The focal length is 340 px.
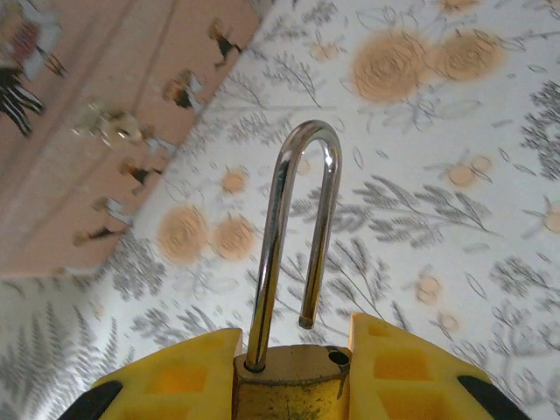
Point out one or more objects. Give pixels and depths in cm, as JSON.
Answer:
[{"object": "brass padlock", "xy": [289, 385], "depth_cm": 6.9}]

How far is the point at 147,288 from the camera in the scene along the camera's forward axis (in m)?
0.245

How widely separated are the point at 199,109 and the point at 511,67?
19.2 centimetres

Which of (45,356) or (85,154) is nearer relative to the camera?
(85,154)

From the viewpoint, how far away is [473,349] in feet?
0.544

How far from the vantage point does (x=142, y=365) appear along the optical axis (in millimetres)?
68

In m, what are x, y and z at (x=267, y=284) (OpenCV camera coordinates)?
(-0.003, 0.016, 0.074)

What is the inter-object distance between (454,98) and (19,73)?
0.247 metres

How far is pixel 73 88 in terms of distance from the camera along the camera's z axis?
0.175 meters

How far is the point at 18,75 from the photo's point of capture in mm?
195

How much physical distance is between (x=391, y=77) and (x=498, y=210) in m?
0.096

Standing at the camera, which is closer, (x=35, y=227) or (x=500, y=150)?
(x=500, y=150)

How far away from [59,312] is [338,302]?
228mm

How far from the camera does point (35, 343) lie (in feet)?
0.914

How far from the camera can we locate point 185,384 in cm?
7.1

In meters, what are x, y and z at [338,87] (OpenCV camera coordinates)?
(0.035, -0.077, 0.213)

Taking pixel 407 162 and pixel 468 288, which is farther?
pixel 407 162

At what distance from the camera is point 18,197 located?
18.5 centimetres
